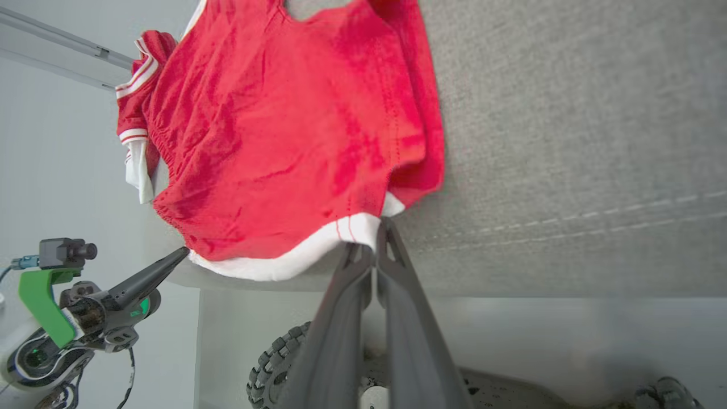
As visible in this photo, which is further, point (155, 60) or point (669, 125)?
point (155, 60)

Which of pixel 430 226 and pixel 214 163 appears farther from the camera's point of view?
pixel 214 163

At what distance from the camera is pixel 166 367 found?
868 millimetres

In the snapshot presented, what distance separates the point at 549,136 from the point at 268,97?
0.169 meters

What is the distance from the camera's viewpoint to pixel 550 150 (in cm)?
9.8

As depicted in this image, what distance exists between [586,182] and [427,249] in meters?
0.067

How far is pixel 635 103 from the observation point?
80 mm

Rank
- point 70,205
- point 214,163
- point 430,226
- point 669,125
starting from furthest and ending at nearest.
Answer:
1. point 70,205
2. point 214,163
3. point 430,226
4. point 669,125

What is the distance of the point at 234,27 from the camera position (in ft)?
0.733

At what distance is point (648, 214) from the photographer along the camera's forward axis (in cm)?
8.3

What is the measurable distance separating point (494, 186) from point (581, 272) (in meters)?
0.044

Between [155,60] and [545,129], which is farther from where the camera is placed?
[155,60]

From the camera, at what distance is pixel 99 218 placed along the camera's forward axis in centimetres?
82.5

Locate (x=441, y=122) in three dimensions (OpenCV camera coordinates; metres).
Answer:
(0.033, -0.034, 0.120)

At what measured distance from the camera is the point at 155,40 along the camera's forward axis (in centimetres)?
43.5

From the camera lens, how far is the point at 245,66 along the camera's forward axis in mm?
201

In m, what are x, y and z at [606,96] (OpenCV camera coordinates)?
(0.075, -0.033, 0.085)

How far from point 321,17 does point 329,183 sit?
3.56 inches

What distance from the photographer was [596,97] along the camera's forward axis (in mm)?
86

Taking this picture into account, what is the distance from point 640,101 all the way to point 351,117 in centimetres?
10.8

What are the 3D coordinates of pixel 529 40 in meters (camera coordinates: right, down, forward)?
(0.059, -0.058, 0.098)

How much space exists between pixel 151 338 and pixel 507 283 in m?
1.098

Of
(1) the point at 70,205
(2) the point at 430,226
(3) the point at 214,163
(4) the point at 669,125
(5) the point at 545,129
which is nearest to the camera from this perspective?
(4) the point at 669,125
